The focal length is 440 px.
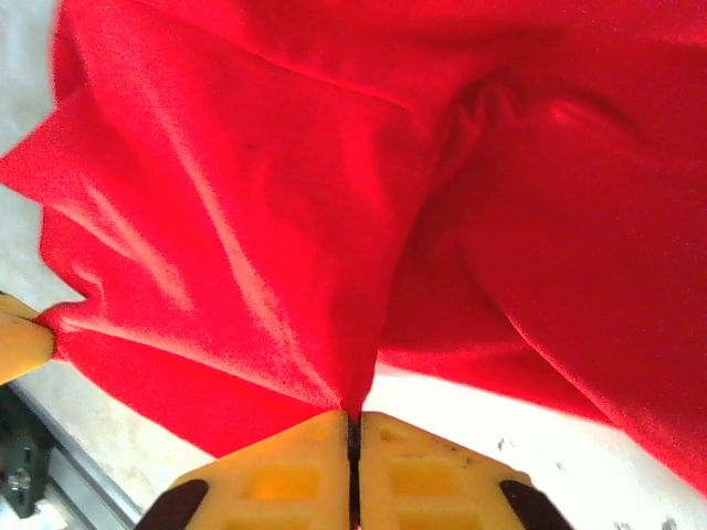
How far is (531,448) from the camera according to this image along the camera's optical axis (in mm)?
135

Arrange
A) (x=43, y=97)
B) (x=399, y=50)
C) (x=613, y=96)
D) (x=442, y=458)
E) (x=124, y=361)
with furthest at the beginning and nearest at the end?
(x=43, y=97), (x=124, y=361), (x=399, y=50), (x=613, y=96), (x=442, y=458)

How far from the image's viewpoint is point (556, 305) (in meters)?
0.13

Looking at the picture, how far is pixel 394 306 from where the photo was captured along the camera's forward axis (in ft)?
0.49

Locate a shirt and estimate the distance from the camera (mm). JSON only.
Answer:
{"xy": [331, 200], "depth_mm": 145}

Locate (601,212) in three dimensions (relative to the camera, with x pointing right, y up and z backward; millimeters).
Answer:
(72, 17, -125)

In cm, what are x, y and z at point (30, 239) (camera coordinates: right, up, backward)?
(-22.5, 2.1, -29.9)

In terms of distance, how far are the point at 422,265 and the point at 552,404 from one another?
0.194ft

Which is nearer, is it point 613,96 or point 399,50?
point 613,96

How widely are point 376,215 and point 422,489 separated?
0.09 m

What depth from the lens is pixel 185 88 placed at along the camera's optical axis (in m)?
0.15

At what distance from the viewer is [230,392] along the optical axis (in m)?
0.18

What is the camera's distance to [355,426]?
0.269 ft

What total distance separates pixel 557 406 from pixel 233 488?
0.11 meters

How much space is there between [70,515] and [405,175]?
31.9cm

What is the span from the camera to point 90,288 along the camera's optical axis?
172mm

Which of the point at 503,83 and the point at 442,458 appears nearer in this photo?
the point at 442,458

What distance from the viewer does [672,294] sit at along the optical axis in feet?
0.38
